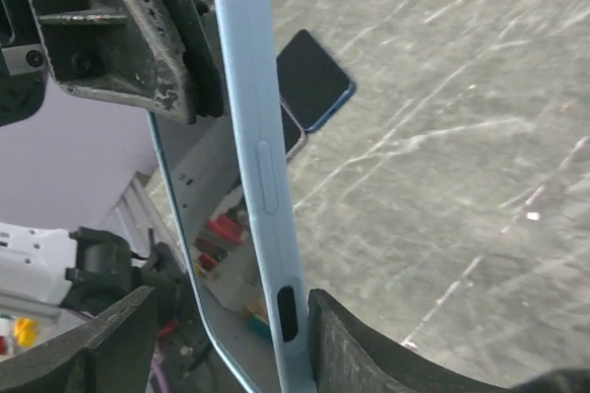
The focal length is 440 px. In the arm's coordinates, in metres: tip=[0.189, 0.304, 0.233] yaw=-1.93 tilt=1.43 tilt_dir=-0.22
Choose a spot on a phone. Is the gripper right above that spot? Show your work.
Phone: at (316, 83)
Where the gripper would land: (474, 388)
Gap right in the image ≈ -0.085 m
Gap up in the image ≈ 0.337 m
Image right, in the arm's axes = (cos(yaw), sin(yaw)) = (cos(-1.93), sin(-1.93)) = (-0.352, -0.936)
Image up, in the arm's axes = (-sin(yaw), cos(yaw)) = (0.936, -0.352)
Move = gap right × image right + gap up × image up = -0.085 × (-0.352, -0.936) + 0.337 × (0.936, -0.352) = (0.345, -0.039) m
Goal = tip + move = (0.189, 0.304) + (0.345, -0.039) = (0.534, 0.265) m
Length of the move = √(0.345² + (-0.039)²) = 0.347 m
Lined up (within 0.02 m)? 0.347 ≥ 0.02, so no
